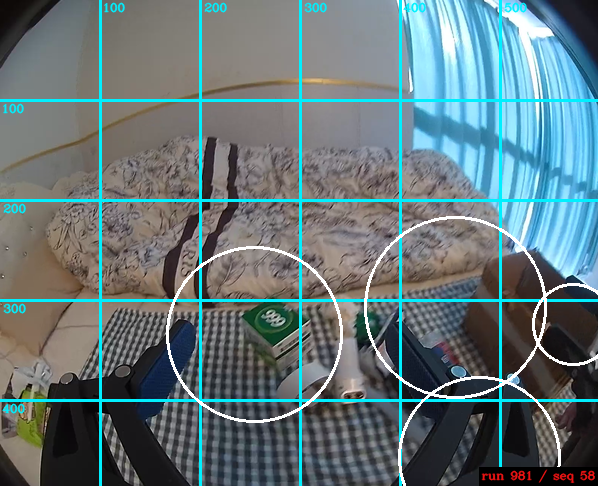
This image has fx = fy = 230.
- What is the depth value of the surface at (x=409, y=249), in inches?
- 20.0 inches.
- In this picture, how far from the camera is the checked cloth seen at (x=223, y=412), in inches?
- 10.6 inches.
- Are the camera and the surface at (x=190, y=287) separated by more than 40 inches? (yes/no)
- No.
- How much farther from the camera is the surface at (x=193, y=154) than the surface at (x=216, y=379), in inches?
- 14.5 inches.
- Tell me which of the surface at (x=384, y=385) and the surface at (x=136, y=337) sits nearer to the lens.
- The surface at (x=384, y=385).
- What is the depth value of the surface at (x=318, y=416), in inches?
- 10.4 inches.
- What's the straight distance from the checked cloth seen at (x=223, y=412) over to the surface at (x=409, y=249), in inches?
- 20.1 inches.
